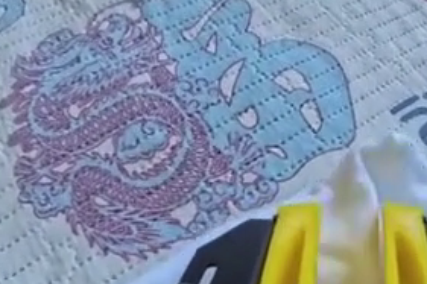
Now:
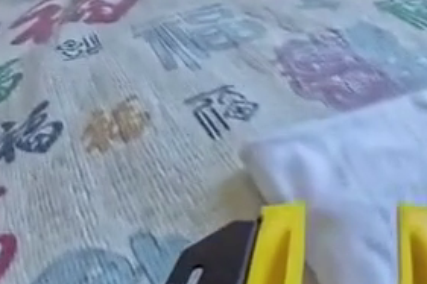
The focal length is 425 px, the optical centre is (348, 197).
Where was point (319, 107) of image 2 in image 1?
[58, 239]
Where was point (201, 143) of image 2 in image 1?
out of view
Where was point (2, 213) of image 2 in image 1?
out of view
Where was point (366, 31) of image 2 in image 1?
out of view
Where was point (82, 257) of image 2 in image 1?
out of view
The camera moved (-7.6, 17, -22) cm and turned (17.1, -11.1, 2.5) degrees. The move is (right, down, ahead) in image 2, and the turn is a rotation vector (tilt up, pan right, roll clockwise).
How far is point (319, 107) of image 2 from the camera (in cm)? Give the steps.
In image 1: (58, 239)
Lens distortion: too large to triangulate
Estimated depth ≈ 40.9 cm
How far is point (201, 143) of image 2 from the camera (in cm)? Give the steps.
In image 1: out of view, so can't triangulate
Estimated depth ≈ 36.2 cm
